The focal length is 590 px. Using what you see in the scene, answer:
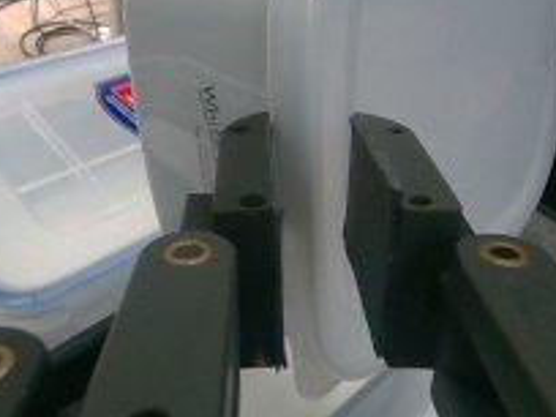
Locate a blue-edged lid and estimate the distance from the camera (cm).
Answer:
[23,192], 18.9 cm

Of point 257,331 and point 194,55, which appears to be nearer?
point 257,331

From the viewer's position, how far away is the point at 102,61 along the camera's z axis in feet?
0.83

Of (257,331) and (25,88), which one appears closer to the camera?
(257,331)

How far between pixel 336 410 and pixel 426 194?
1.229 ft

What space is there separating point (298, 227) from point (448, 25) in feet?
0.25

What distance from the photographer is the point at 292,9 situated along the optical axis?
0.11m

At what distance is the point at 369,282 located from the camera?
9.7cm

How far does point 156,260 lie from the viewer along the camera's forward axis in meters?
0.07

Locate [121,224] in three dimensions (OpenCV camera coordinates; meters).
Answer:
(-0.049, 0.005, 0.185)

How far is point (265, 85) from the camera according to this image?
0.13 meters

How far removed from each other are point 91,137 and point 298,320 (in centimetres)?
10.9

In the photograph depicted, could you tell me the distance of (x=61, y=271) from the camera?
6.68 inches

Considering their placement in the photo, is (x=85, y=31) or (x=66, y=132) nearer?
(x=66, y=132)

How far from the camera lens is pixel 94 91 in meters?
0.23

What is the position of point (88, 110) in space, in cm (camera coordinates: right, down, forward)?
(-7.3, -3.8, 22.5)

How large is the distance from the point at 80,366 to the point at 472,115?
150 millimetres

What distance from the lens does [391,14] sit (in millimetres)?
146
